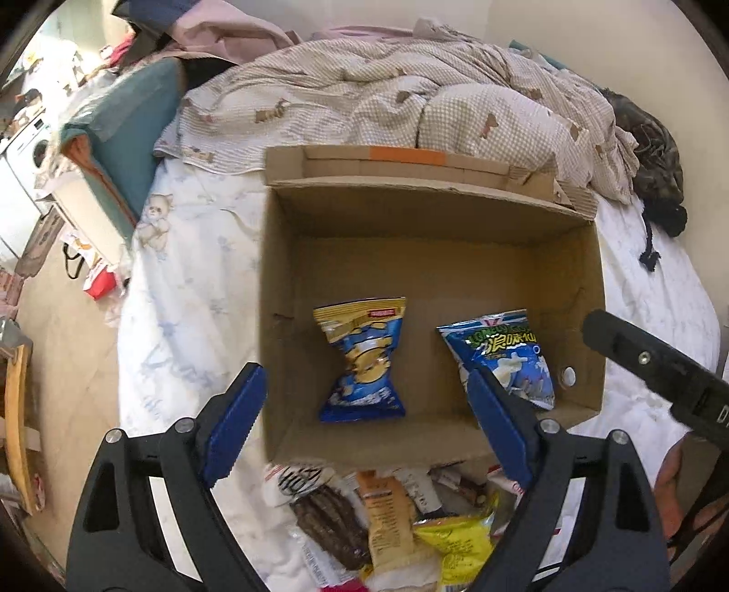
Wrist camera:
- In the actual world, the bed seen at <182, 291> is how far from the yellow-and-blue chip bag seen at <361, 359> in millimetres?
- 240 mm
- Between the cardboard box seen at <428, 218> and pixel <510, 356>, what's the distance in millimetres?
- 138 mm
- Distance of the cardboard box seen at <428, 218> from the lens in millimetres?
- 225 mm
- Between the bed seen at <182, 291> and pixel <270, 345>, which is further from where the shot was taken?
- The bed seen at <182, 291>
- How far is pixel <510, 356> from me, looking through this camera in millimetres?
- 215 mm
